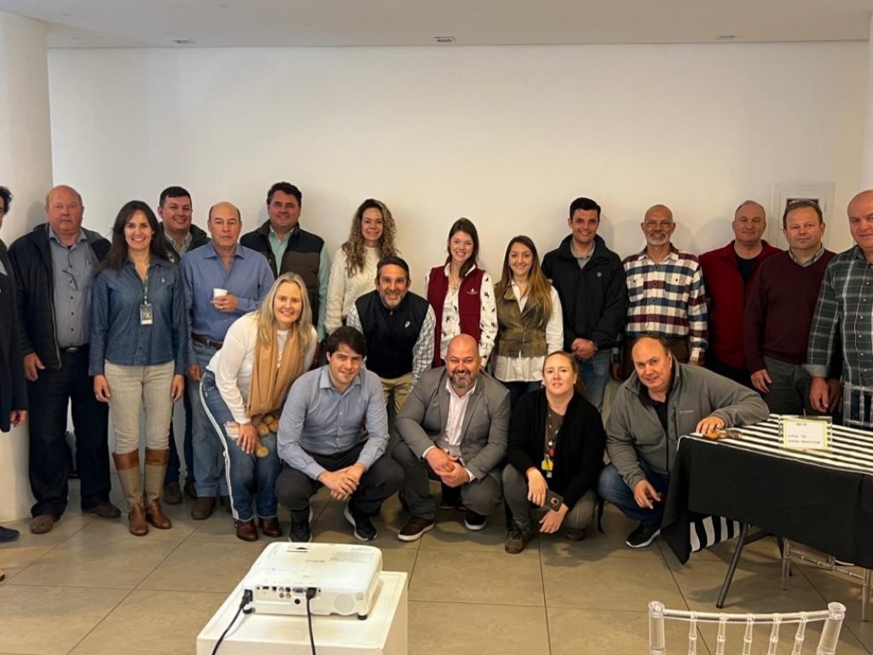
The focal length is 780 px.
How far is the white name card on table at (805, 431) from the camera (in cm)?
286.1
